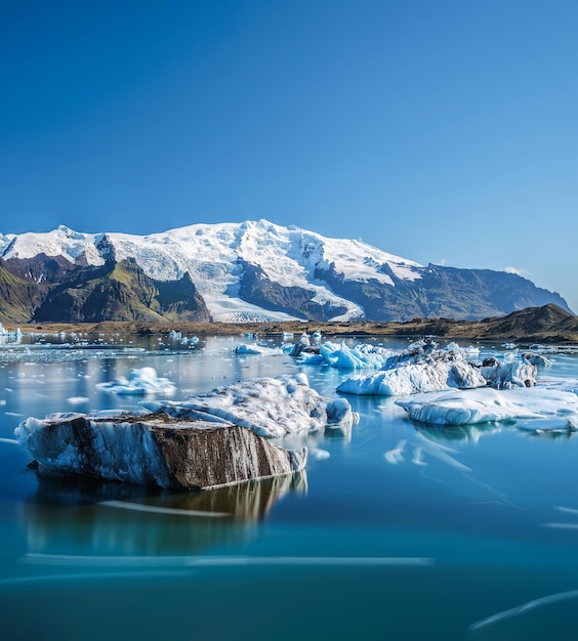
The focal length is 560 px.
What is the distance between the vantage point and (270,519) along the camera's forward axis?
29.6 ft

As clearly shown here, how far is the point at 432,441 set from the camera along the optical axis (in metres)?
15.3

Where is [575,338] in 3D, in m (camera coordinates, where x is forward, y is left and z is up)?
(69.31, -35.31, -2.21)

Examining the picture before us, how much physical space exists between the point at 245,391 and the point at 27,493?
6782mm

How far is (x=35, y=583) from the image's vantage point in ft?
23.0

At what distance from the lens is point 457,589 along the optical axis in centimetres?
698

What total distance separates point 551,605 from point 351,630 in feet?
8.17

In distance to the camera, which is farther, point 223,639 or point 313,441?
point 313,441

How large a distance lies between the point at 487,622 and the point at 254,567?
2.93 m

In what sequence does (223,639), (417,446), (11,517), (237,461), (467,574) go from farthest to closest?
(417,446) → (237,461) → (11,517) → (467,574) → (223,639)

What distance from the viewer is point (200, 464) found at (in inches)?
400

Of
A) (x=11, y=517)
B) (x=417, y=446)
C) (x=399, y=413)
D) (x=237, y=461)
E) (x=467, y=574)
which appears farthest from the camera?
(x=399, y=413)

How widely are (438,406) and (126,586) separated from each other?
12.5m

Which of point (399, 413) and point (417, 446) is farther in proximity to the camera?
point (399, 413)

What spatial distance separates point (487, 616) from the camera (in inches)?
252

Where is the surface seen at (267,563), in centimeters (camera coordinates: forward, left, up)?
(759, 28, -329)

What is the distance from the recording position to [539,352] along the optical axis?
5522 centimetres

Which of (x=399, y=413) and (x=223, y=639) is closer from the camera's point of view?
(x=223, y=639)

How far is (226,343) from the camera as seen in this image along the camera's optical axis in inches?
2948

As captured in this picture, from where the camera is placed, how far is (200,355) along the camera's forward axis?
49.7 metres

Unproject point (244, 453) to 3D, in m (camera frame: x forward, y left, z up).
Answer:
(10.70, 0.85, -2.53)

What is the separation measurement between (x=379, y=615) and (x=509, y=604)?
5.26 feet

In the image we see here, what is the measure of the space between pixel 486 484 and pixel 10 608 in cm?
877
